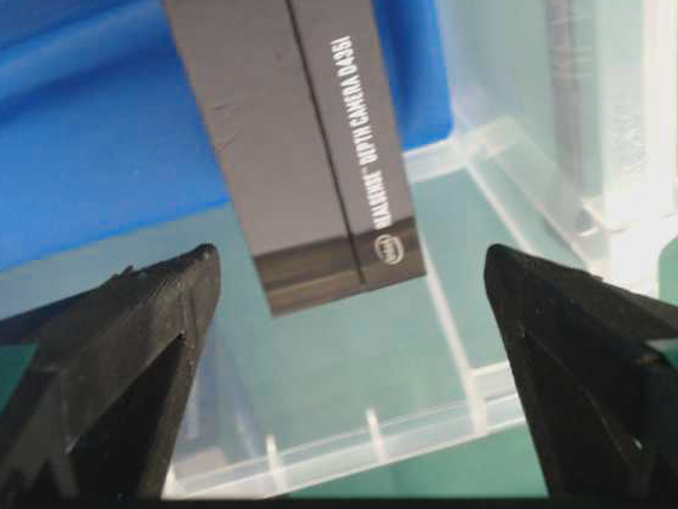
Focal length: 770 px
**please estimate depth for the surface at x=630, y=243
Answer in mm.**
204 mm

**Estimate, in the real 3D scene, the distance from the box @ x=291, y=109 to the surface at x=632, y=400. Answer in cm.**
14 cm

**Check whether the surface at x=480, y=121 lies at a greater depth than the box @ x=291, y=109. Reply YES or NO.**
YES

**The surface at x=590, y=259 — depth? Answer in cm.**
22 cm

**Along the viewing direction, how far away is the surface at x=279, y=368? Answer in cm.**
26 cm

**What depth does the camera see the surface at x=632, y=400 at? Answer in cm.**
9 cm

